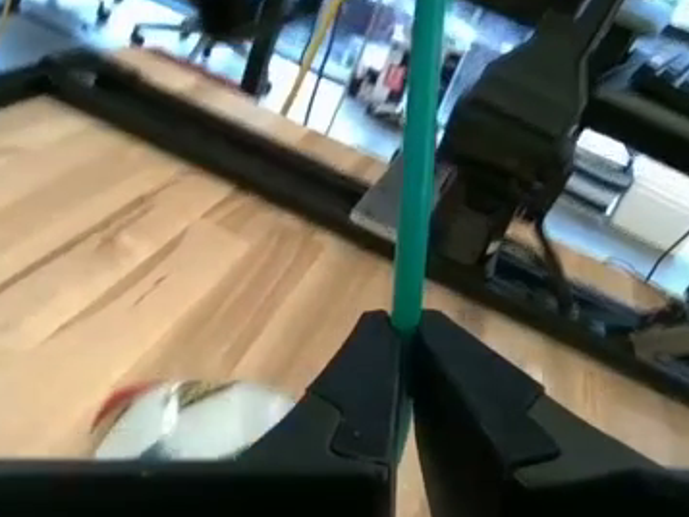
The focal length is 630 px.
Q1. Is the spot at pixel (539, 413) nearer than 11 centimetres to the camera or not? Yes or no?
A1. Yes

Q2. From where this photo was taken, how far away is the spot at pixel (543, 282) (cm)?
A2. 50.1 centimetres

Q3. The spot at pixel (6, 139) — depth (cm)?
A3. 44.4 centimetres

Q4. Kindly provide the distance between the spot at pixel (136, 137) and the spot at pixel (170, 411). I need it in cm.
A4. 36.4 centimetres

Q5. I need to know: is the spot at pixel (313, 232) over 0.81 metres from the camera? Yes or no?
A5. No

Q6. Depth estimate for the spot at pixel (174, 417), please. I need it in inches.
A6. 7.7 inches

